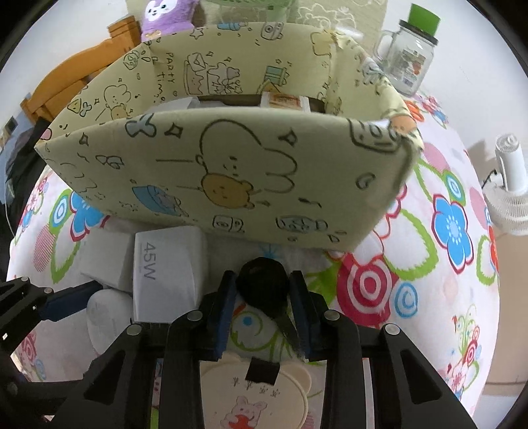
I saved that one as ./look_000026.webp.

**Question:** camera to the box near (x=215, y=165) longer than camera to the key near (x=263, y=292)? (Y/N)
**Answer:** N

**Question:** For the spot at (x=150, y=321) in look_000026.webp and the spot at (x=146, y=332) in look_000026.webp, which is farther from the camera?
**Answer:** the spot at (x=150, y=321) in look_000026.webp

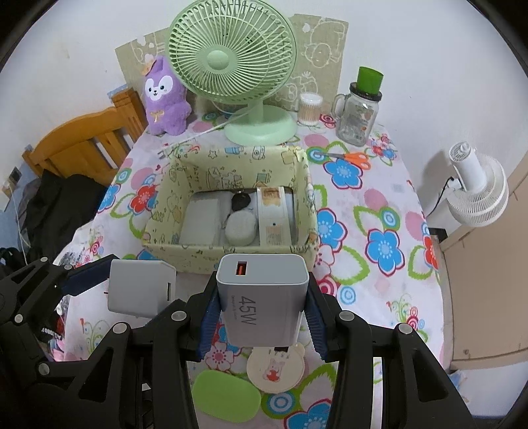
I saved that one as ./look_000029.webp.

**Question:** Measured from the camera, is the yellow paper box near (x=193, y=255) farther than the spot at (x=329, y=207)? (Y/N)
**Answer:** N

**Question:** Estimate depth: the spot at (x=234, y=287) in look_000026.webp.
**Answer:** 11.0 cm

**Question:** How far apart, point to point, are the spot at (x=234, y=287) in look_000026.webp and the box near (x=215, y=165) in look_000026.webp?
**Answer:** 7.4 cm

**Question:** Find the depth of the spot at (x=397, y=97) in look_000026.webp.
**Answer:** 5.4 cm

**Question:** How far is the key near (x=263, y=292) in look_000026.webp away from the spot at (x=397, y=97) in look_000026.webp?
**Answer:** 12.1 cm

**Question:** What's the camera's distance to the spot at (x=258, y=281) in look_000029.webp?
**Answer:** 9.4 cm

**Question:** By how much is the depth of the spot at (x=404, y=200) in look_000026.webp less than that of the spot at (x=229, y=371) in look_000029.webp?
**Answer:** 6.6 cm

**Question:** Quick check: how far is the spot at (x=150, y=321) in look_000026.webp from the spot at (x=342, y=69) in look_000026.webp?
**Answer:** 20.8 cm

